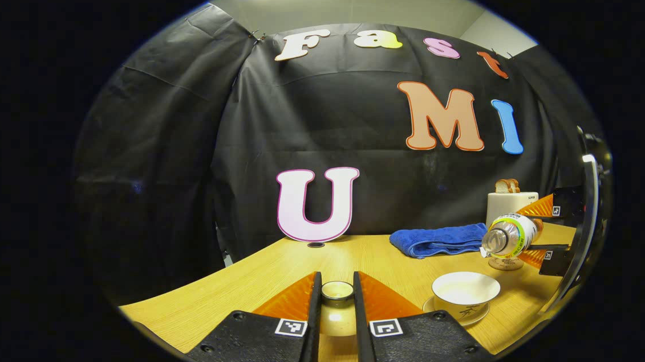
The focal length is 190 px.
From the lens, the wooden table located at x=248, y=280 is about 25.9 cm away.
From the lens, the folded blue towel located at x=439, y=239 is about 38.5 cm away.
From the lens, pixel x=449, y=126 is about 52.3 cm away.
From the lens, pixel x=311, y=232 is about 58.5 cm away.
From the lens, pixel x=347, y=128 is about 63.2 cm away.
From the lens, pixel x=431, y=66 is about 53.1 cm away.
The distance of the wooden table located at x=248, y=280 from the folded blue towel located at x=439, y=239 is about 46.1 cm.
